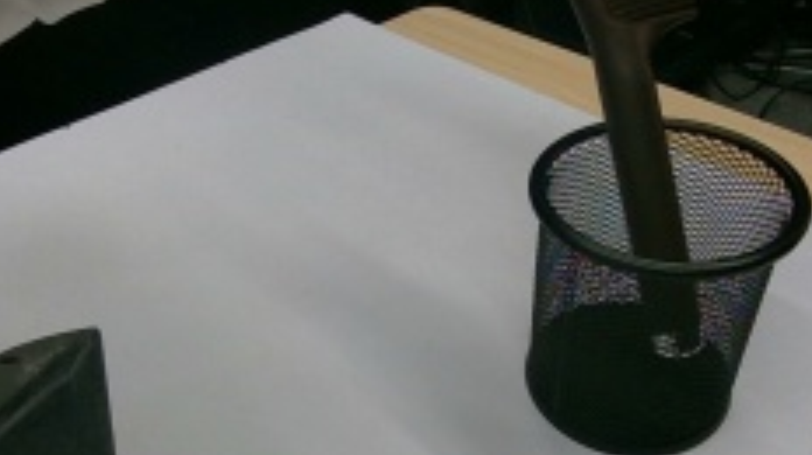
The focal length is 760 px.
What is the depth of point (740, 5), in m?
1.848
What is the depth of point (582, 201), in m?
0.283
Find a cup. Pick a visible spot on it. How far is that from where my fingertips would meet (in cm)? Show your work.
Where the fingertips would meet: at (457, 354), depth ≈ 11.2 cm
Cup: at (631, 369), depth ≈ 26.3 cm
Ahead = object depth − fingertip depth = 26.3 − 11.2 = 15.1 cm
Right of the fingertips ≈ 7.2 cm
Down from the fingertips ≈ 1.4 cm
Distance = √(ahead² + right² + down²) = √(15.1² + 7.2² + 1.4²) = 16.8 cm
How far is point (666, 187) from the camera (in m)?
0.263
